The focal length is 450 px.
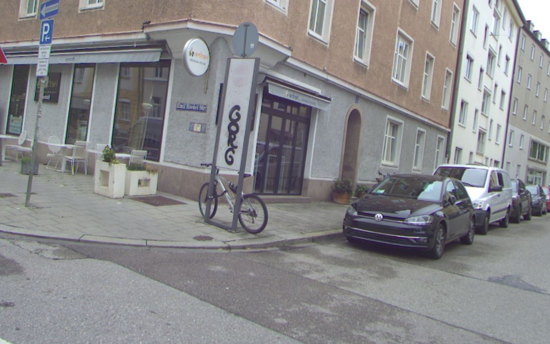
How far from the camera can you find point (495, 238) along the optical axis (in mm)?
11913

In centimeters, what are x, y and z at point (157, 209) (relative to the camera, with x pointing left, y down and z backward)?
(228, 69, -877)

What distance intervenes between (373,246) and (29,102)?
40.4ft

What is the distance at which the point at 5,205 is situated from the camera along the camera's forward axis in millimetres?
7569

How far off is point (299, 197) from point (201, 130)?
4.28 m

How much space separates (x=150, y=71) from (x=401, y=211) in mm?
7977

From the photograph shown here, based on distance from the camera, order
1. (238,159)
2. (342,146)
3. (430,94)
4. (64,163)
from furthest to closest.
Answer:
1. (430,94)
2. (342,146)
3. (64,163)
4. (238,159)

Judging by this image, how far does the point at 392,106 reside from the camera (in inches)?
720

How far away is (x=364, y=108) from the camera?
1654 cm

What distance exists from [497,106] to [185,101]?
1241 inches

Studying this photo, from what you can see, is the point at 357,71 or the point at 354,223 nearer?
the point at 354,223

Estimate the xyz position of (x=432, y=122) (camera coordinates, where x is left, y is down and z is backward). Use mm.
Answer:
(-7738, -2347, -22509)

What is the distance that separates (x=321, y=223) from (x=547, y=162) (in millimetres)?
50454

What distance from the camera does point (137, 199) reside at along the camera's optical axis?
959 centimetres

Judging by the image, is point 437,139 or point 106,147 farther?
point 437,139

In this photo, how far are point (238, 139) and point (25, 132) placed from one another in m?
10.4

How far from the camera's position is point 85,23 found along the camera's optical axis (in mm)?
13117

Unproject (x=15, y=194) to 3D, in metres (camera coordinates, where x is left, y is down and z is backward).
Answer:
(4.94, 0.42, -8.49)

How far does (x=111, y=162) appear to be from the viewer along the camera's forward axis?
371 inches

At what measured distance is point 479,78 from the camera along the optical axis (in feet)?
97.9

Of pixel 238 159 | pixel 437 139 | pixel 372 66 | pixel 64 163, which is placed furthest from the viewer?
pixel 437 139

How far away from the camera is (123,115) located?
1243cm

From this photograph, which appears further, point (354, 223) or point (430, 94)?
point (430, 94)
